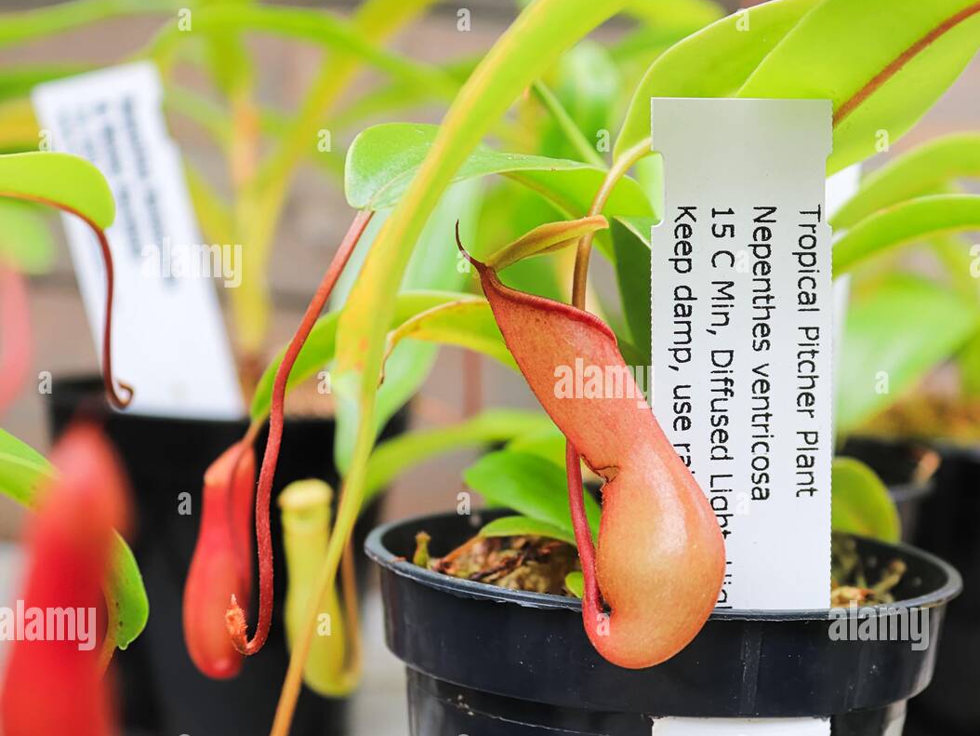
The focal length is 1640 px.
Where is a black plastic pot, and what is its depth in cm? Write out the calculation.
Pixel: (612, 710)
Edges: (409, 671), (926, 681)
Apparent size = sqrt((926 - 409)^2 + (681 - 671)^2) = 517 px
Actual size: about 8.2 cm
Distance = focal length * actual size / apparent size = 1640 * 8.2 / 517 = 26.0 cm
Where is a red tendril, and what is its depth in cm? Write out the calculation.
Pixel: (273, 448)
Edges: (237, 647), (361, 211)
Apparent size = sqrt((361 - 237)^2 + (647 - 211)^2) = 453 px
Actual size: about 6.1 cm
Distance = focal length * actual size / apparent size = 1640 * 6.1 / 453 = 22.1 cm
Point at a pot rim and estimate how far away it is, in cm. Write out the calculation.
Pixel: (717, 615)
Edges: (364, 548), (954, 596)
Apparent size = sqrt((954 - 364)^2 + (596 - 548)^2) = 592 px
Actual size: about 9.4 cm
Distance = focal length * actual size / apparent size = 1640 * 9.4 / 592 = 26.0 cm
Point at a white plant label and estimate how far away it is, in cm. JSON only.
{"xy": [746, 389], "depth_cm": 26.1}
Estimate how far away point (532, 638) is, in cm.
25.5
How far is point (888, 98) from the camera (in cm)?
25.7
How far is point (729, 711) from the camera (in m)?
0.252
